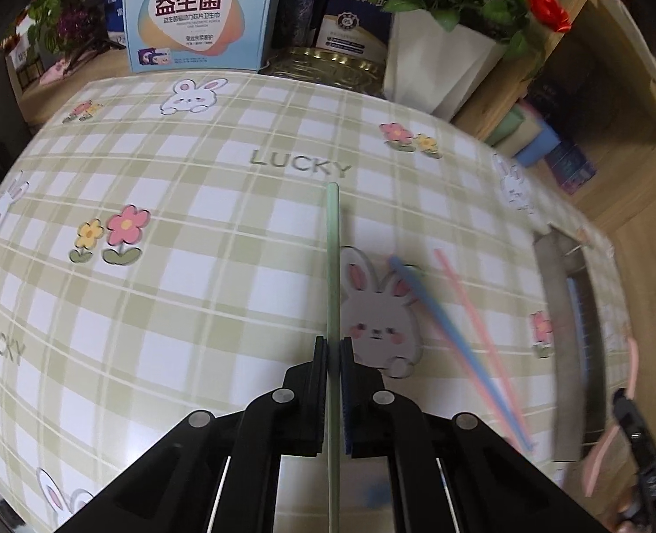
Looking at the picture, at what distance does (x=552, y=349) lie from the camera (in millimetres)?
217

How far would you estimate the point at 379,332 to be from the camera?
18.3 cm

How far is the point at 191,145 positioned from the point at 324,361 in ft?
0.77

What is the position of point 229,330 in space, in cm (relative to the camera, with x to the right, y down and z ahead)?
(-6.2, 4.0, 16.0)

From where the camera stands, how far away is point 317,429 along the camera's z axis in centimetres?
6.9

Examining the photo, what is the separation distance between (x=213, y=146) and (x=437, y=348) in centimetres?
26.2

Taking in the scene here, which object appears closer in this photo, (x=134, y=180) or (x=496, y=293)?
(x=134, y=180)

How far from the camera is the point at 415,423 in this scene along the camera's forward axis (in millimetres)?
66

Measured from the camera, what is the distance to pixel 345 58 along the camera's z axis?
43.5cm

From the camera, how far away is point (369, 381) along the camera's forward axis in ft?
0.30

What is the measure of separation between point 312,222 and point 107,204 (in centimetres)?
18.3

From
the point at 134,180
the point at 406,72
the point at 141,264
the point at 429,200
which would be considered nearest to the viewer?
the point at 141,264

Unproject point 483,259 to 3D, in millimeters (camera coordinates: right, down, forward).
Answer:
(155, -8, 240)

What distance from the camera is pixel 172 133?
222 mm

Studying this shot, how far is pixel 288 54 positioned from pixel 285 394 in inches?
21.93

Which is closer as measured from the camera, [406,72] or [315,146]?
[315,146]

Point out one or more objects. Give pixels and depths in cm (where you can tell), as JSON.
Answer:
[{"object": "green chopstick", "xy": [333, 254]}, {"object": "checked tablecloth", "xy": [158, 290], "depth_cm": 15.8}]

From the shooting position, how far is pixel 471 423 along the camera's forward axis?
6.2cm
